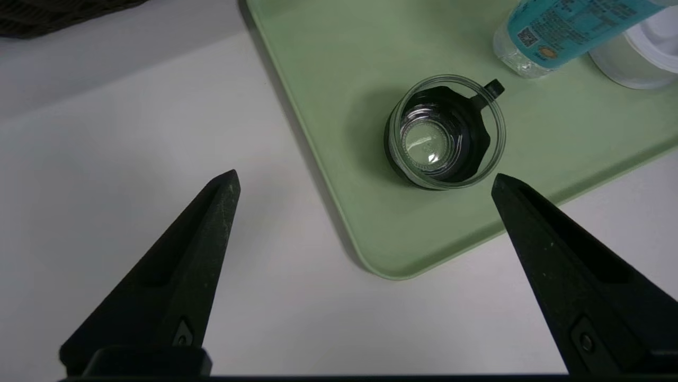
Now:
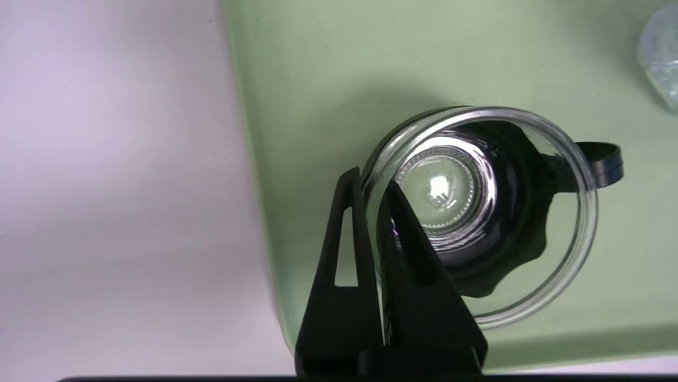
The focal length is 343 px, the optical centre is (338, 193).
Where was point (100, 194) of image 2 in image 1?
hidden
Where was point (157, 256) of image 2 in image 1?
[257, 236]
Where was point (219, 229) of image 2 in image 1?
[295, 206]
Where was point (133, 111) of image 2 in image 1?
[225, 145]
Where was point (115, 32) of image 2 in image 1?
[205, 100]
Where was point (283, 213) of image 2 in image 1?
[334, 183]
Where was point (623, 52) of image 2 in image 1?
[488, 53]
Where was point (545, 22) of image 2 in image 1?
[446, 45]
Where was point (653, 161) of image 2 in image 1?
[523, 102]
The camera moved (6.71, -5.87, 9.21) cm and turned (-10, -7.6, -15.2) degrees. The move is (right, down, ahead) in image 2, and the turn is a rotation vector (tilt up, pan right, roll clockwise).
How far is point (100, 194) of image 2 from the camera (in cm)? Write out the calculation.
In image 1: hidden, so can't triangulate
Depth by eye ≈ 17.4 cm
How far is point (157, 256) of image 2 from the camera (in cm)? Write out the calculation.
In image 1: (257, 236)
Lens distortion: small
With the camera's turn undone = (257, 236) rotated by (10, 7.6, 15.2) degrees = (303, 160)
Shift in x = 303 − 157 = 146 px
Pixels from centre = 303 − 338 = -35 px
Depth = (focal length × move right − pixels from centre × move ahead) / shift = (343 × 6.71 − (-35) × 9.21) / 146 = (2301.53 − (-322.35)) / 146 = 2623.88 / 146 = 18.0 cm
